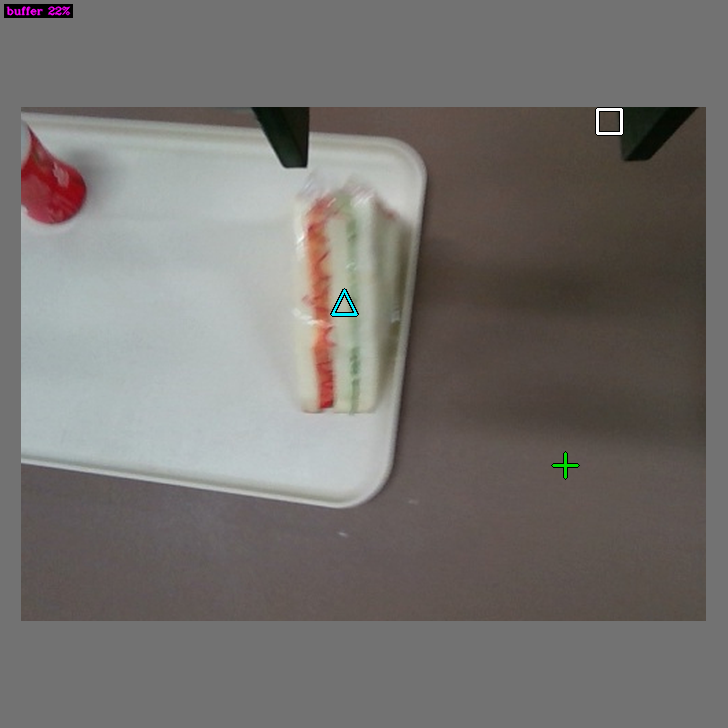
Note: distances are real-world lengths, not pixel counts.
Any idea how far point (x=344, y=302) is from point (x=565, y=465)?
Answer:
0.179 meters
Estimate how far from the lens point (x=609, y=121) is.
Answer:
0.384 meters
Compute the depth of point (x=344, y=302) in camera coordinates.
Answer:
0.306 meters
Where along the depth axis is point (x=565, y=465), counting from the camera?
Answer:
0.344 meters
